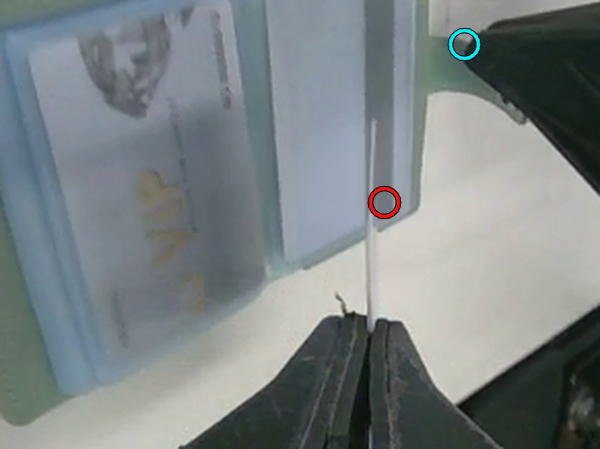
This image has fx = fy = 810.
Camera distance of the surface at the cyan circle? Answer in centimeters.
27.9 centimeters

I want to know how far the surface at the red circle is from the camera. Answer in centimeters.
28.1 centimeters

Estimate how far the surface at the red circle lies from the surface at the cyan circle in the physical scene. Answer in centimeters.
6.2 centimeters

